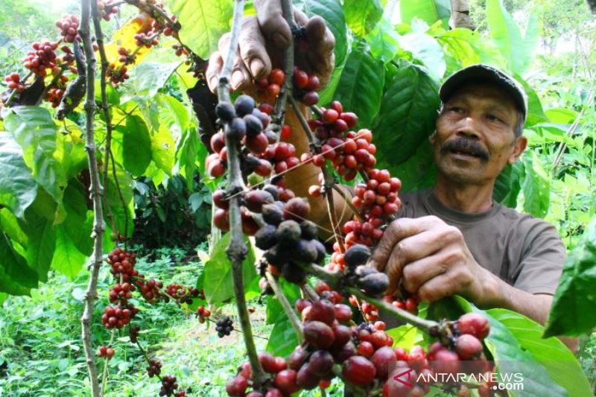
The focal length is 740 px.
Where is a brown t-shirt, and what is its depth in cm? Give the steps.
Location: (501, 240)
Edges: (401, 194), (560, 270)
Span in the image = √((560 − 401)² + (270 − 194)²) = 176 px
True span ≈ 36.7 cm
Distance = focal length × true span ÷ span in the image = 740 × 36.7 ÷ 176 = 154.3 cm
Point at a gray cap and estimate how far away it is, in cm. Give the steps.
Location: (485, 77)
Edges: (447, 77), (524, 91)
Span in the image = √((524 − 447)² + (91 − 77)²) = 78 px
True span ≈ 16.1 cm
Distance = focal length × true span ÷ span in the image = 740 × 16.1 ÷ 78 = 152.7 cm
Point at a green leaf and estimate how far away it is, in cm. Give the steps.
Location: (405, 115)
Edges: (389, 164), (421, 69)
Span in the image = √((421 − 389)² + (164 − 69)²) = 100 px
True span ≈ 19.2 cm
Distance = focal length × true span ÷ span in the image = 740 × 19.2 ÷ 100 = 142.1 cm
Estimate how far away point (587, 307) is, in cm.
74.8
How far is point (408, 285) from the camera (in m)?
1.028
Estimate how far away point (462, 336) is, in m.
0.777
